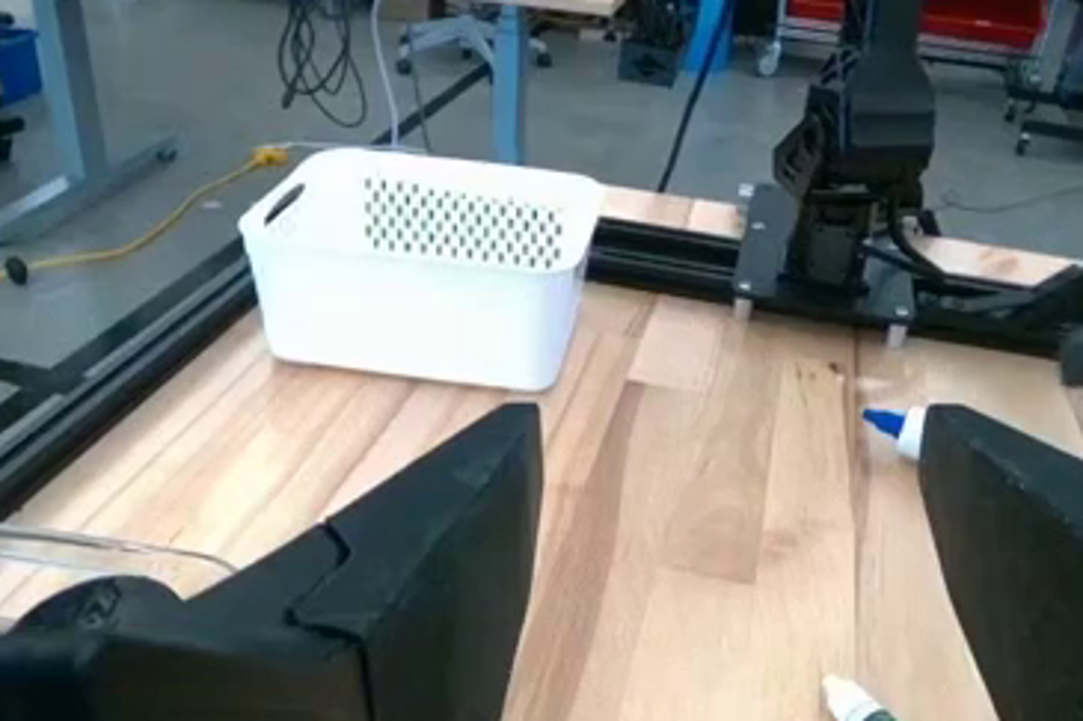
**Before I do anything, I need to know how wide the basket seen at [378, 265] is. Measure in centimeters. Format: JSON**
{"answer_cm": 18.6}

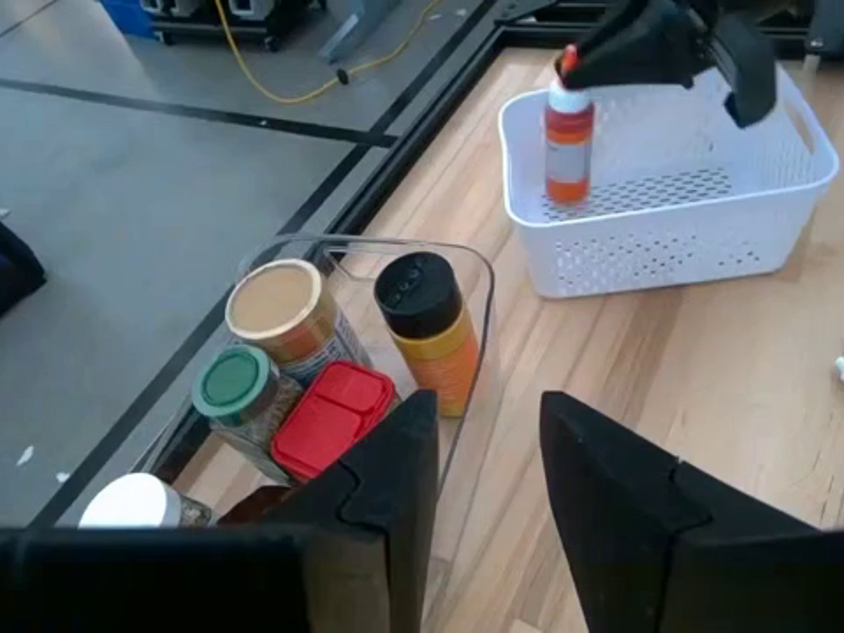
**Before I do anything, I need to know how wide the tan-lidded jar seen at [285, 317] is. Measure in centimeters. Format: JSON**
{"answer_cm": 4.7}

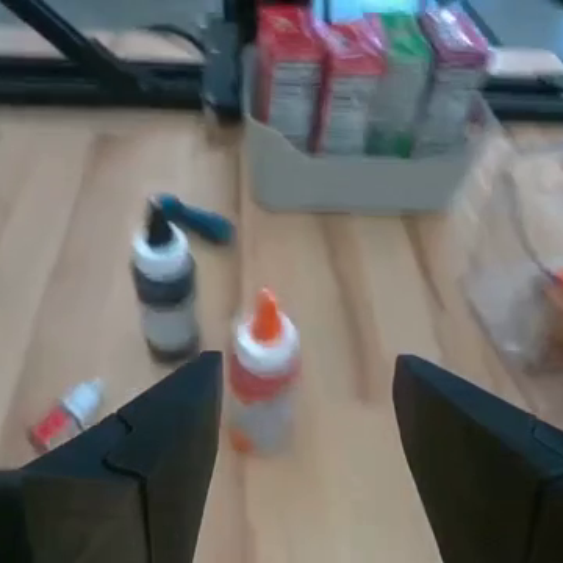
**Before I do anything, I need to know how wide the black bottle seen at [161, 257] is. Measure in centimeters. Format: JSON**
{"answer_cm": 3.1}

